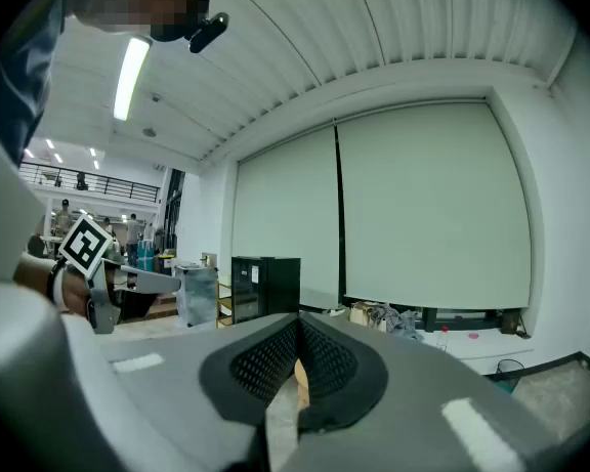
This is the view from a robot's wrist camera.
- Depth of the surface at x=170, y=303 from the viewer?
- 207.2 centimetres
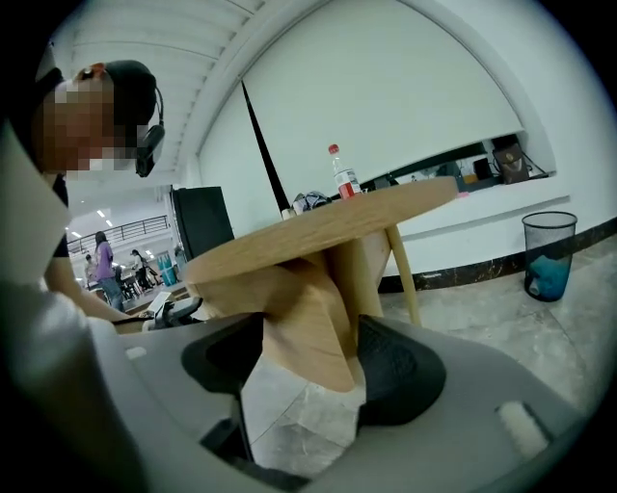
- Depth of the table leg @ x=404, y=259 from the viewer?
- 37.3 centimetres
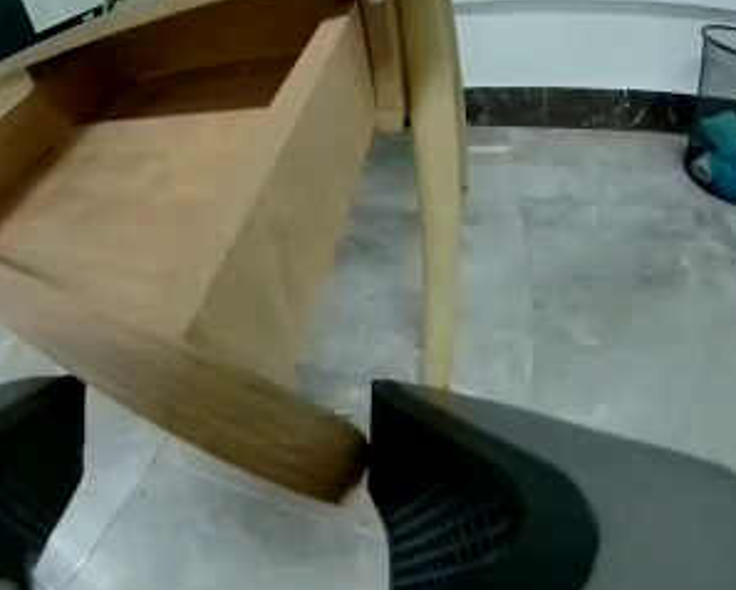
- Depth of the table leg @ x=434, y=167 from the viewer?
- 28.8 centimetres
